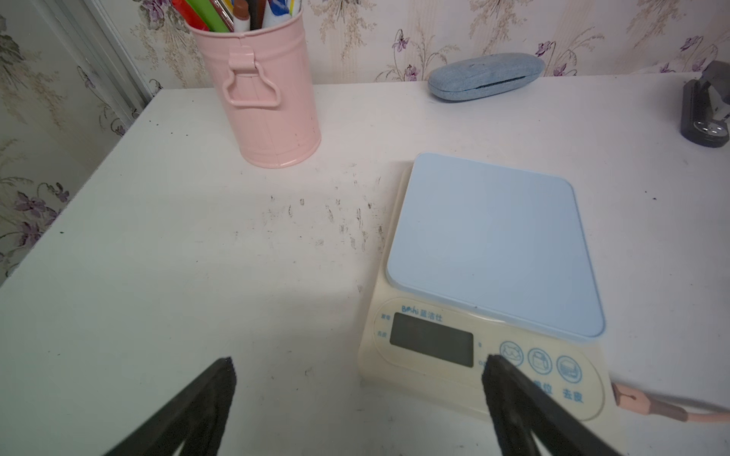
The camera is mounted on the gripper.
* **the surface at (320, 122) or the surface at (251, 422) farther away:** The surface at (320, 122).
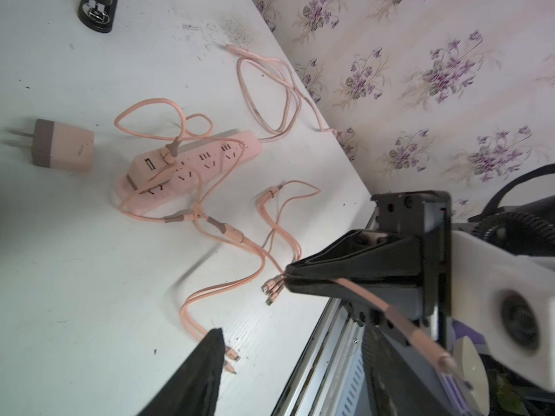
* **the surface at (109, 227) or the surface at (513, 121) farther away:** The surface at (513, 121).
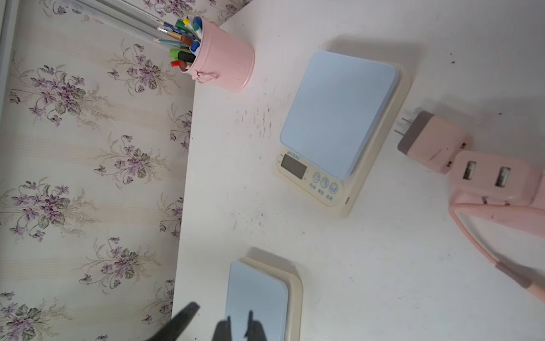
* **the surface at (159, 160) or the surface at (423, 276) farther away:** The surface at (159, 160).
